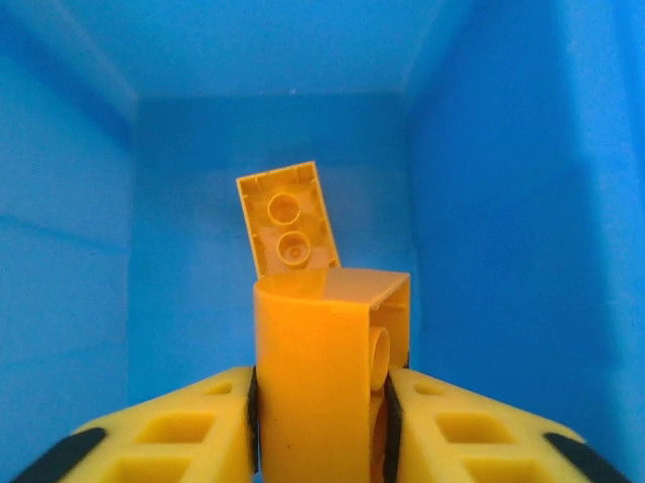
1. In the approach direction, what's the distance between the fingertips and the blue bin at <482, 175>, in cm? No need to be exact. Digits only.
5
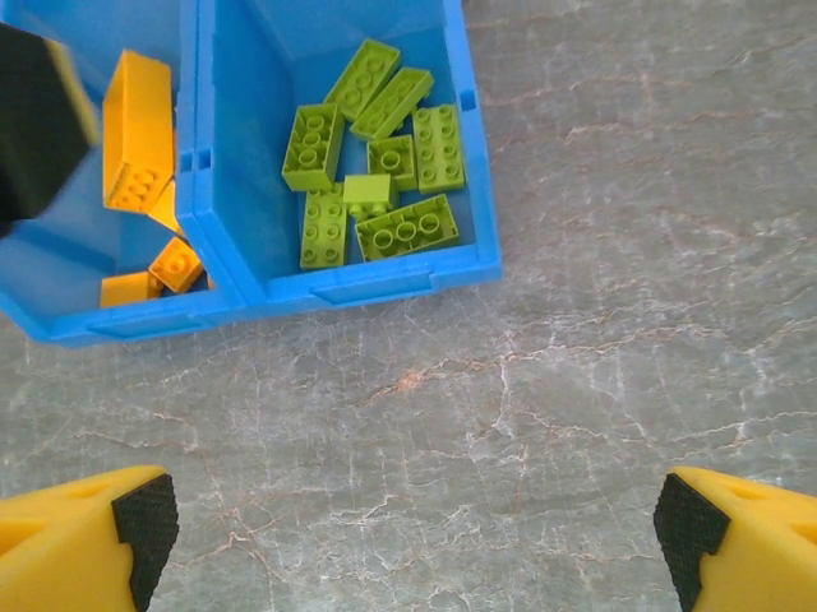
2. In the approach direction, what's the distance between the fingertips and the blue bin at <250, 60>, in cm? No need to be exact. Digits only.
30
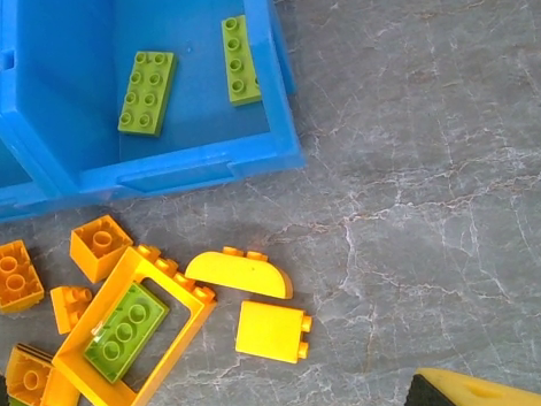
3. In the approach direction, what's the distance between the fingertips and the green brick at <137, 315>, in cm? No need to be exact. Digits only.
18
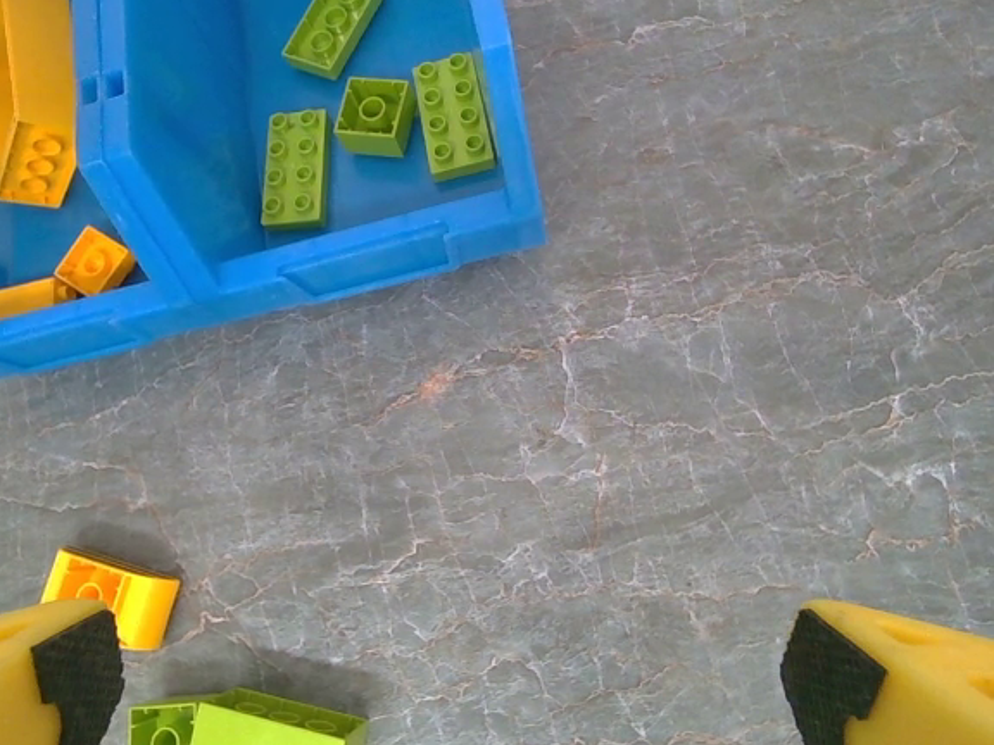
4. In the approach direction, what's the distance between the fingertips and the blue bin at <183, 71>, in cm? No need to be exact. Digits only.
26
